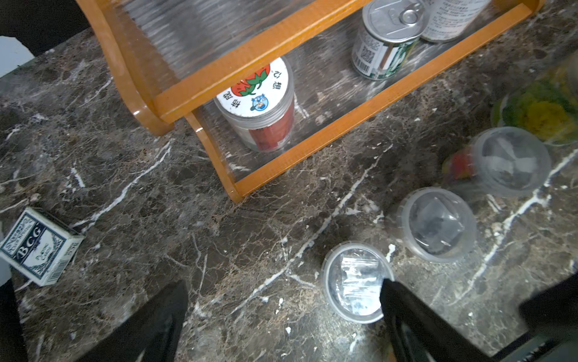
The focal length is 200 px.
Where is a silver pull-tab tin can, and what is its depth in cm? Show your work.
Pixel: (394, 24)
Opposite edges: (358, 30), (413, 44)
Size in the image = sqrt((413 - 358)^2 + (44 - 30)^2) = 57 px
Physical size ≈ 6.4 cm
Depth = focal length * physical size / size in the image = 200 * 6.4 / 57 = 22.5 cm
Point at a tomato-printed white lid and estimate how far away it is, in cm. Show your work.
Pixel: (250, 100)
Opposite edges: (228, 112), (288, 75)
Size in the image = sqrt((288 - 228)^2 + (112 - 75)^2) = 70 px
Physical size ≈ 6.7 cm
Depth = focal length * physical size / size in the image = 200 * 6.7 / 70 = 19.1 cm
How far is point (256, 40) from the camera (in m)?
0.145
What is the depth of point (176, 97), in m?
0.140
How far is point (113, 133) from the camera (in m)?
0.323
